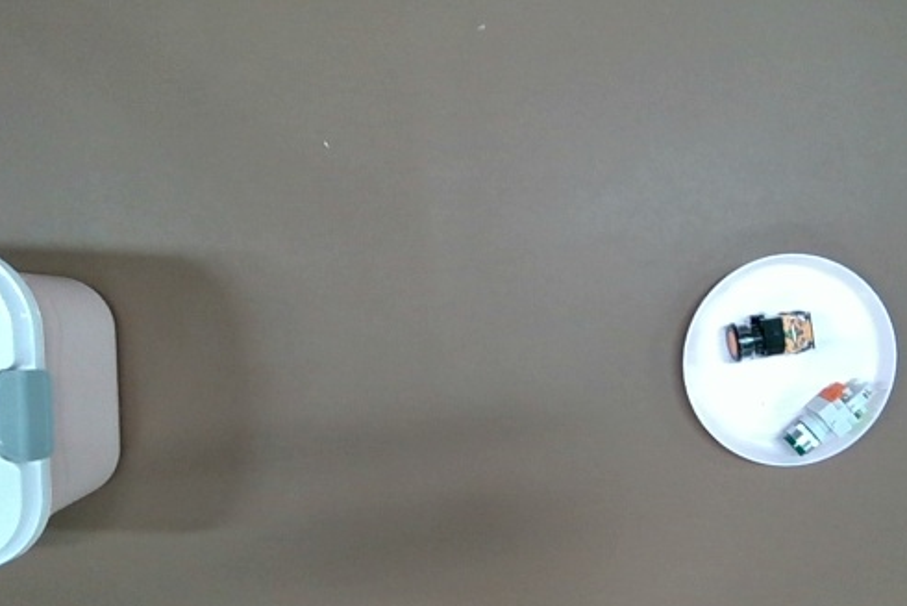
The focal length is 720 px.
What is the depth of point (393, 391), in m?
0.649
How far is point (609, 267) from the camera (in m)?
0.632
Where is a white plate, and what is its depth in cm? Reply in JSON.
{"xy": [745, 401], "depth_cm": 63.9}
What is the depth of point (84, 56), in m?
0.618
